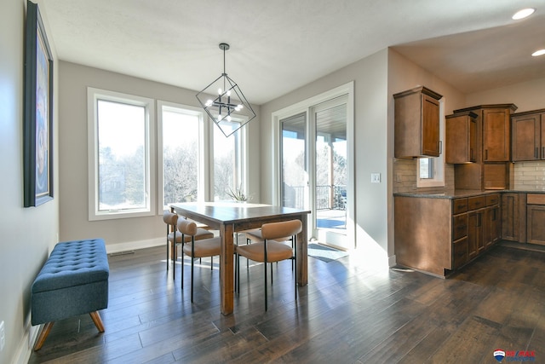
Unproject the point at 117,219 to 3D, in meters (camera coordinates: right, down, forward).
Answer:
(-2.48, 0.60, 3.94)

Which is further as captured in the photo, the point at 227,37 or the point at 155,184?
the point at 155,184

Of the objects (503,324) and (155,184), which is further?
(155,184)

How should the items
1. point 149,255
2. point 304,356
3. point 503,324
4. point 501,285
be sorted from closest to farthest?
point 304,356 → point 503,324 → point 501,285 → point 149,255

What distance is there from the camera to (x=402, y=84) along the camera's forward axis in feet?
11.1

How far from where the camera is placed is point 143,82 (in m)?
4.18

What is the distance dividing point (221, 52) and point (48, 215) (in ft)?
9.10

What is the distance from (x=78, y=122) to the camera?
3664mm

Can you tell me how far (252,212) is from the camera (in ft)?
8.39

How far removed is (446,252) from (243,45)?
350cm

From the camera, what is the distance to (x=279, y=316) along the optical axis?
6.72 ft

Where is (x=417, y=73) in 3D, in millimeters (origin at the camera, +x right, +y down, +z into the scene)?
(2169, -1616, 3686)

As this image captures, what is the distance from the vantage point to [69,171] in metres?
3.59

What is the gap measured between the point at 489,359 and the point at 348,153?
2.62 meters

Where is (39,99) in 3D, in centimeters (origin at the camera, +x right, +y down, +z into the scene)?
(-189, -67, 200)

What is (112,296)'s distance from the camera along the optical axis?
241cm

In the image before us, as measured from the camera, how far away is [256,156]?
5.63 m

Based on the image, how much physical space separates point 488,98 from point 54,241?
24.5 feet

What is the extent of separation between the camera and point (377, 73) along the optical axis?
3299 millimetres

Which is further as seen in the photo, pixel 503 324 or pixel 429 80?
pixel 429 80

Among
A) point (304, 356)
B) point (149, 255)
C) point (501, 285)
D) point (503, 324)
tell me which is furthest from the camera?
point (149, 255)

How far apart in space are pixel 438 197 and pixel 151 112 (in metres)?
4.47

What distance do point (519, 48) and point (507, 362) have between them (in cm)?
379
